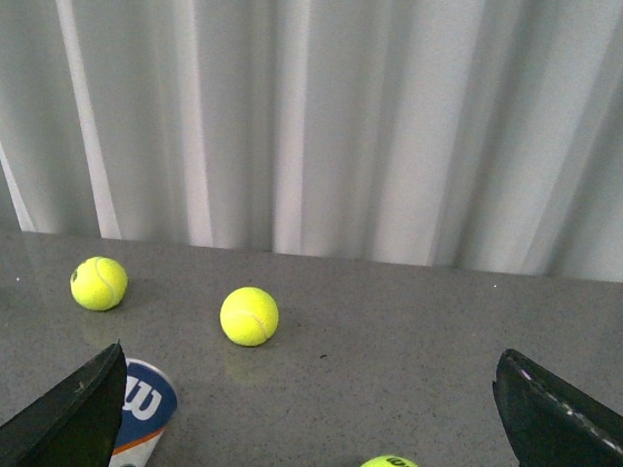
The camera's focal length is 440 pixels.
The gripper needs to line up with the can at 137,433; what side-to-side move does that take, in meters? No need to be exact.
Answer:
Left by 0.12 m
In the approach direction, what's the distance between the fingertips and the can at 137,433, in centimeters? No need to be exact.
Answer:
17 cm
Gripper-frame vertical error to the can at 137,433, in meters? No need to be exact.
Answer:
Down by 0.24 m
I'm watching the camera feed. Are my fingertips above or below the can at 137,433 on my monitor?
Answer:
Above
